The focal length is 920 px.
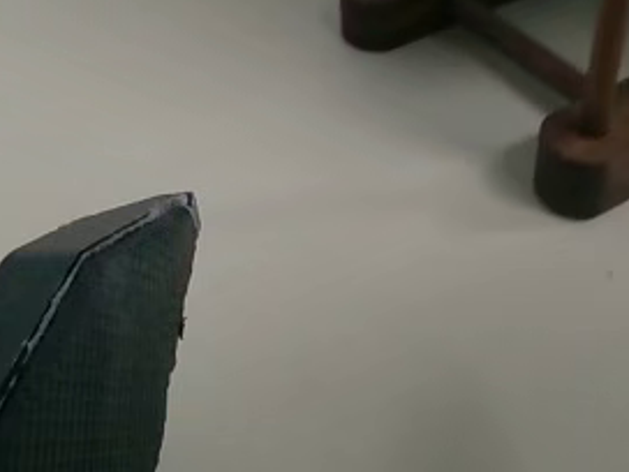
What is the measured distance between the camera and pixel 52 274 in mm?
76

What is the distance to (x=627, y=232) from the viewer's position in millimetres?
225

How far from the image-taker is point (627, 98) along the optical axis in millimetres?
239

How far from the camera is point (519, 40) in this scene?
269 mm

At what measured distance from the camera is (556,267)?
21.8 cm

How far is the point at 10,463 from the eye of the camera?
6.6 centimetres

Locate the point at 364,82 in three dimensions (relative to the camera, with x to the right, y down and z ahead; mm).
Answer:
(15, -47, 277)

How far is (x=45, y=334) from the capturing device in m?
0.071

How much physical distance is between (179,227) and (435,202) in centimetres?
14.5

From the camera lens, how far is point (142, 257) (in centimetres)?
8.9

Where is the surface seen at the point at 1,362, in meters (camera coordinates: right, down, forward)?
(-0.022, 0.009, 0.068)

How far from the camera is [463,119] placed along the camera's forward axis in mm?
262

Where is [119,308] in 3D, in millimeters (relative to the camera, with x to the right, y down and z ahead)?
(-17, 6, 84)
